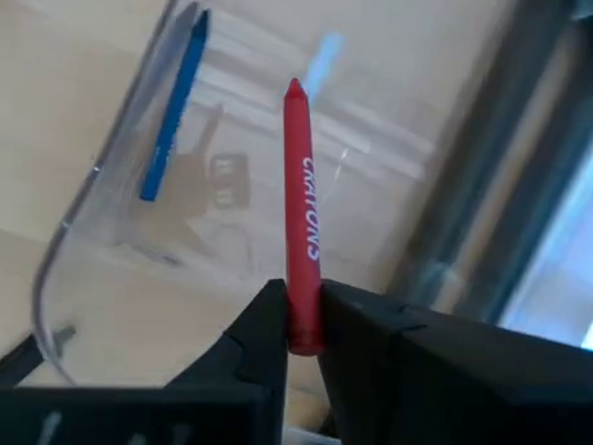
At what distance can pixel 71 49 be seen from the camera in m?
0.17

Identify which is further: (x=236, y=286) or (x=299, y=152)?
(x=236, y=286)

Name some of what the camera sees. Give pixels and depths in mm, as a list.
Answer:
- red crayon (297, 187): 105 mm
- blue crayon (173, 104): 190 mm

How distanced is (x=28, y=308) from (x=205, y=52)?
0.473 feet

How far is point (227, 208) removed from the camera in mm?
211

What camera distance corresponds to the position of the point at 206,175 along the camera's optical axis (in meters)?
0.20

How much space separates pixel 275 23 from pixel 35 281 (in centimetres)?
16.4

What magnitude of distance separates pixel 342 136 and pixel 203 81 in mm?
77

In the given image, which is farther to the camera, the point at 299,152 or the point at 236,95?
the point at 236,95

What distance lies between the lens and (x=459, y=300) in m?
0.27

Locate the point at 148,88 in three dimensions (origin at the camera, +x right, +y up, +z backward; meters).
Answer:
(-0.066, 0.060, -0.185)

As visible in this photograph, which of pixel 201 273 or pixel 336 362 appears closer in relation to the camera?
pixel 336 362

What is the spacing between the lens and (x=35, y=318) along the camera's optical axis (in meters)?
0.19

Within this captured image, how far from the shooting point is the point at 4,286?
180mm

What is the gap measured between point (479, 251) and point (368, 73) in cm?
12.8

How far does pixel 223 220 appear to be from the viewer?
21.1cm

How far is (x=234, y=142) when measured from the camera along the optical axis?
205 millimetres

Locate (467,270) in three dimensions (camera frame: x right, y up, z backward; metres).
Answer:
(0.103, -0.029, -0.267)
